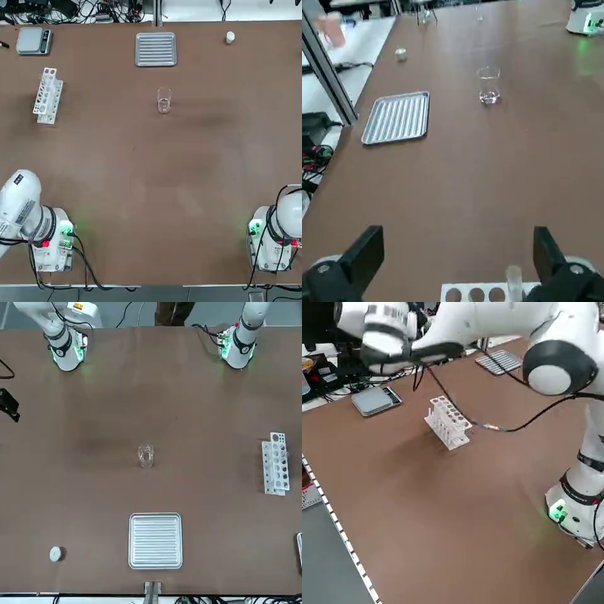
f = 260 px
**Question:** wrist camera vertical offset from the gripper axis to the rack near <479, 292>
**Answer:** Down: 18.6 cm

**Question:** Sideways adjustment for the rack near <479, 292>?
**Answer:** Right: 1.3 cm

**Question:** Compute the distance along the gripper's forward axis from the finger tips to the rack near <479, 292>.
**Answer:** ~19.0 cm

